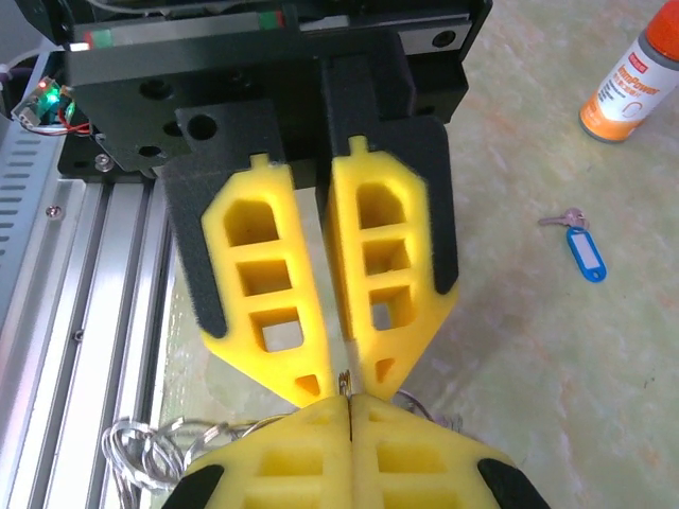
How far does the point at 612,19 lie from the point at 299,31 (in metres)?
0.572

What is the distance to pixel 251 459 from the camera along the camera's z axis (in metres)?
0.066

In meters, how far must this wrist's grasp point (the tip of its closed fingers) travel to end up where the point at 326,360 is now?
0.014

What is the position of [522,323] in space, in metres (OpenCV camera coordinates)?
(0.132, 0.050, 0.302)

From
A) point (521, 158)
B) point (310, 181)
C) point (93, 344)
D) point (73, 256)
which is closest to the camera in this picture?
point (310, 181)

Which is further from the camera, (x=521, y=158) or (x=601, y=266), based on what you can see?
(x=521, y=158)

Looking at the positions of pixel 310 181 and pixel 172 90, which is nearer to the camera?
pixel 172 90

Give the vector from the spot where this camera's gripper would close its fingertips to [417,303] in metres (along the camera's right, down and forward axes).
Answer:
(0.015, -0.025, 0.002)

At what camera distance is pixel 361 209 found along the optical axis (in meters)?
0.099

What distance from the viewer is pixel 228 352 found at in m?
0.089

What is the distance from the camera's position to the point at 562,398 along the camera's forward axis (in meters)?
0.280

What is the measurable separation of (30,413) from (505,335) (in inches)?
12.21

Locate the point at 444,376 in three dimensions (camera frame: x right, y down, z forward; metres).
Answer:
(0.069, 0.082, 0.279)

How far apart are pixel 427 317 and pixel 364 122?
46mm

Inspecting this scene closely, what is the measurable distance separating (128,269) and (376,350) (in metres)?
0.253

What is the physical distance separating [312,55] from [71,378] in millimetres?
264

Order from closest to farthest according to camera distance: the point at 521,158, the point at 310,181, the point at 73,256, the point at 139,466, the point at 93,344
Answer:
the point at 310,181
the point at 139,466
the point at 93,344
the point at 73,256
the point at 521,158

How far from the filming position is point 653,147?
39.8cm

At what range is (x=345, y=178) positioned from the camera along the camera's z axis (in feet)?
0.293

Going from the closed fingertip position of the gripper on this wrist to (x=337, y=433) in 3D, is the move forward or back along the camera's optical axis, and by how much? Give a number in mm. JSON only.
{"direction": "back", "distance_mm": 20}

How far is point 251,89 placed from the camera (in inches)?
3.59

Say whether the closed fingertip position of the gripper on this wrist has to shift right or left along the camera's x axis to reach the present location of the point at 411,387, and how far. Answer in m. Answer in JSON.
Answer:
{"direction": "right", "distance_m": 0.044}

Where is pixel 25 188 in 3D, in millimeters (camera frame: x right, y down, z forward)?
(-239, -51, 308)

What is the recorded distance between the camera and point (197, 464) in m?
0.064

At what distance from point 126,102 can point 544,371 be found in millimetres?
297

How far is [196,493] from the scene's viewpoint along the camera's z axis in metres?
0.057

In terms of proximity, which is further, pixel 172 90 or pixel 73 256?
pixel 73 256
